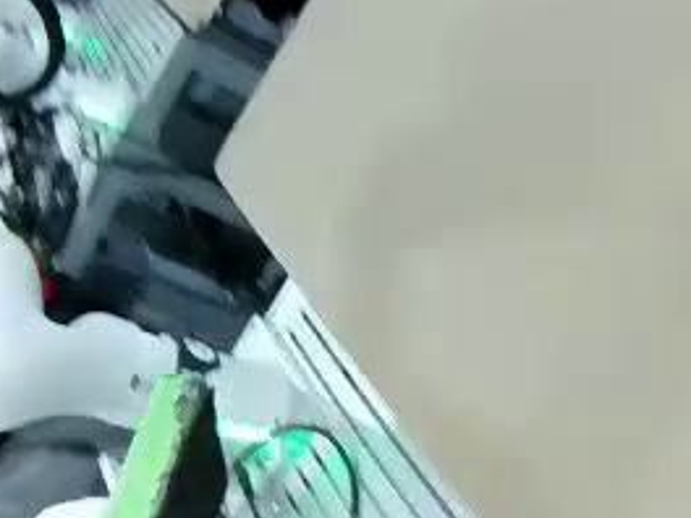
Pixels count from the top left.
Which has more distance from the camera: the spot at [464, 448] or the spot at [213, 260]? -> the spot at [213, 260]
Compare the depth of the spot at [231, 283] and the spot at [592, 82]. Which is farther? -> the spot at [231, 283]
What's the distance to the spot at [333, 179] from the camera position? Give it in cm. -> 92.0 cm
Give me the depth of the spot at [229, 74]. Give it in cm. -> 201.1 cm
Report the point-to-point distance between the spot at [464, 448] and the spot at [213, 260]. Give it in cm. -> 187.3 cm
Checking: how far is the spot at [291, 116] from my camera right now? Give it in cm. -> 104.6 cm
